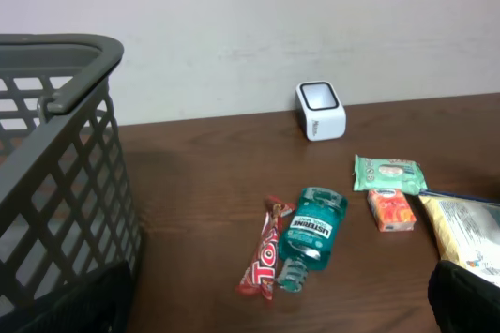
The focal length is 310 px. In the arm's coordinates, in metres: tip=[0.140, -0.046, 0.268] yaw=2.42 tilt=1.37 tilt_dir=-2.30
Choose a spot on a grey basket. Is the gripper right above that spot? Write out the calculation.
Grey basket: at (58, 229)
Spot straight below the gripper: below the image
Offset right in the image ≈ -0.154 m
Offset up in the image ≈ 0.089 m
Image right, in the arm's axes = (cos(yaw), sin(yaw)) = (cos(2.42), sin(2.42)) = (-0.751, 0.661)
Image up, in the arm's axes = (-sin(yaw), cos(yaw)) = (-0.661, -0.751)
Move = offset right × image right + offset up × image up = -0.154 × (-0.751, 0.661) + 0.089 × (-0.661, -0.751) = (0.057, -0.169) m
New position = tip + move = (0.140, -0.046) + (0.057, -0.169) = (0.197, -0.215) m
Length of the move = √(0.057² + (-0.169)²) = 0.178 m
Lined up (within 0.02 m)? 0.178 ≥ 0.02, so no
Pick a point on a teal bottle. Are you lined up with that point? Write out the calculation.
Teal bottle: at (307, 240)
Spot straight below the gripper: below the image
Offset right in the image ≈ 0.042 m
Offset up in the image ≈ 0.208 m
Image right, in the arm's axes = (cos(yaw), sin(yaw)) = (cos(2.42), sin(2.42)) = (-0.751, 0.661)
Image up, in the arm's axes = (-sin(yaw), cos(yaw)) = (-0.661, -0.751)
Move = offset right × image right + offset up × image up = 0.042 × (-0.751, 0.661) + 0.208 × (-0.661, -0.751) = (-0.169, -0.128) m
New position = tip + move = (0.140, -0.046) + (-0.169, -0.128) = (-0.029, -0.174) m
Length of the move = √((-0.169)² + (-0.128)²) = 0.212 m
Lined up (within 0.02 m)? 0.212 ≥ 0.02, so no
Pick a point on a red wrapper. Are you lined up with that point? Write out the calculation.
Red wrapper: at (254, 284)
Spot straight below the gripper: below the image
Offset right in the image ≈ -0.025 m
Offset up in the image ≈ 0.157 m
Image right, in the arm's axes = (cos(yaw), sin(yaw)) = (cos(2.42), sin(2.42)) = (-0.751, 0.661)
Image up, in the arm's axes = (-sin(yaw), cos(yaw)) = (-0.661, -0.751)
Move = offset right × image right + offset up × image up = -0.025 × (-0.751, 0.661) + 0.157 × (-0.661, -0.751) = (-0.085, -0.134) m
New position = tip + move = (0.140, -0.046) + (-0.085, -0.134) = (0.055, -0.180) m
Length of the move = √((-0.085)² + (-0.134)²) = 0.159 m
Lined up (within 0.02 m)? 0.159 ≥ 0.02, so no
